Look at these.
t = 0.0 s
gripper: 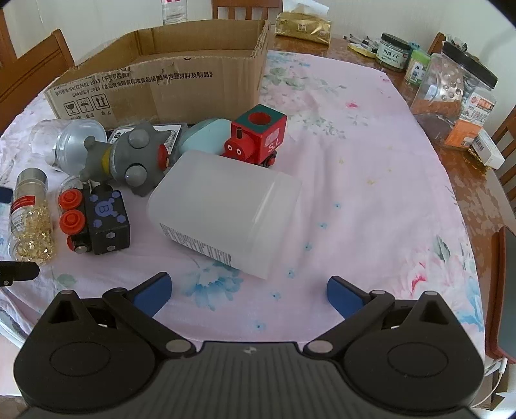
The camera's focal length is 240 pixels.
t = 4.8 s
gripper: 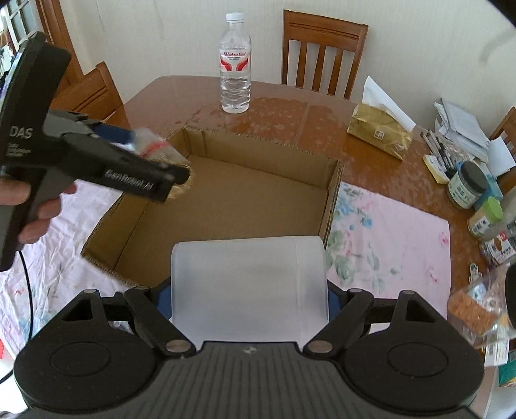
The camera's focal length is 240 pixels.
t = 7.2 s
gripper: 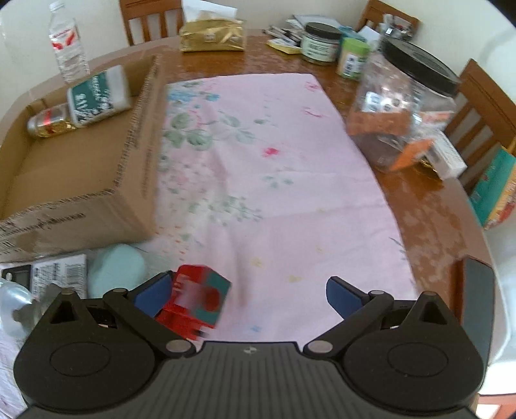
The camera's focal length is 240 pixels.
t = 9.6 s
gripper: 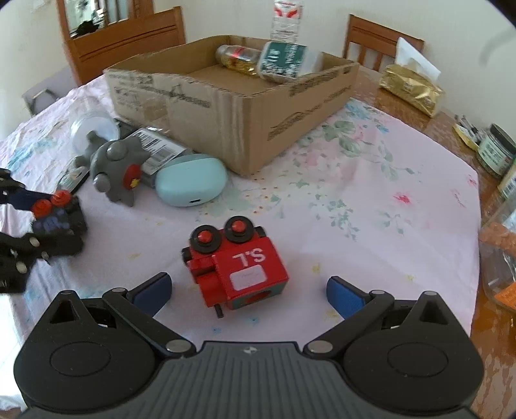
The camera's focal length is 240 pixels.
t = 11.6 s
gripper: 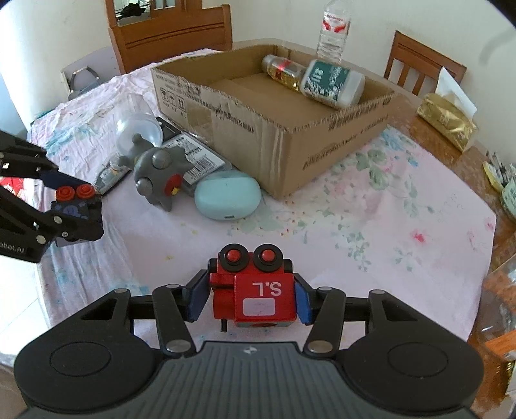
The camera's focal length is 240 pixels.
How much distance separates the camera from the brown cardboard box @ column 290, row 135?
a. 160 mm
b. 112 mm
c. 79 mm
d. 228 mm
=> a
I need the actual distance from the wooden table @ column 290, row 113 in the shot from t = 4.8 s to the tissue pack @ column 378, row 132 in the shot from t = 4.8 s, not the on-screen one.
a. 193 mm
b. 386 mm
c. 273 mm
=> a
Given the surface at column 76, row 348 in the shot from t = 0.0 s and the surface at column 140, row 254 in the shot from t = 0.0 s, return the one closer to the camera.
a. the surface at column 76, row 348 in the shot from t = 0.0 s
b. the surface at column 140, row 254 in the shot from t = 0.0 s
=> a
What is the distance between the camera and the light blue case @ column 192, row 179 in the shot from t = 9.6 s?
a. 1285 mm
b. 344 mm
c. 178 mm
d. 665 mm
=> c
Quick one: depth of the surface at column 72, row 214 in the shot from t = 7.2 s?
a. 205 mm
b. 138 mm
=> b
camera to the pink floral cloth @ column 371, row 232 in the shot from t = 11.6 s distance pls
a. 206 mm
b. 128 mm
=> a
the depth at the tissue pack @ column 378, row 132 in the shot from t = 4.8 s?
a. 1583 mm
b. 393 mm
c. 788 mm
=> b
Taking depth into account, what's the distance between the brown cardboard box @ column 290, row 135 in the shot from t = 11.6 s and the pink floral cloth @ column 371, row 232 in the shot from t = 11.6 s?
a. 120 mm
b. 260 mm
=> a
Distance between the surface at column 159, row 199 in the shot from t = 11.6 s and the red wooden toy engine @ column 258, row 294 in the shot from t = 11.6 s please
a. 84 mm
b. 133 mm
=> b
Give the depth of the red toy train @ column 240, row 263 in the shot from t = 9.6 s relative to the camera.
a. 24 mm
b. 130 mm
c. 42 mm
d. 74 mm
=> b
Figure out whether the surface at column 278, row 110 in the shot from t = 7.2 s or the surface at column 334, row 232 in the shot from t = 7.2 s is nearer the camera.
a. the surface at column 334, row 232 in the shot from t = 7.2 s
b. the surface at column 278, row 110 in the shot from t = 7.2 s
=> a
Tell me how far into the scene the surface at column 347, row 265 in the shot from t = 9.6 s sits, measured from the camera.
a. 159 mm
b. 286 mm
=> a
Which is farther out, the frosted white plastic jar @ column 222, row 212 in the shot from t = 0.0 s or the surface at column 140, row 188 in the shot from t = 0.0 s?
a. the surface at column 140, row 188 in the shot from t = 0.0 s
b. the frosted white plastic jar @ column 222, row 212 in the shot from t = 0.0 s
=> a
